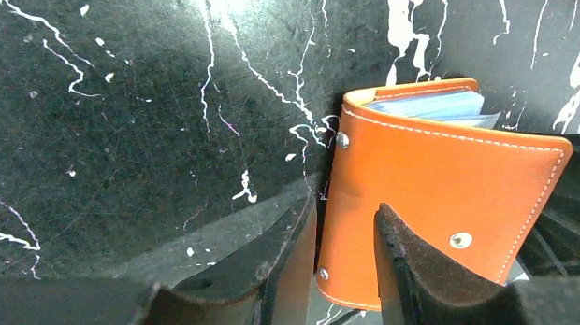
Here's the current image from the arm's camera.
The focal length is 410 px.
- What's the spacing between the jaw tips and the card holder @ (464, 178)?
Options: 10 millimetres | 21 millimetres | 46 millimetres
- 46 millimetres
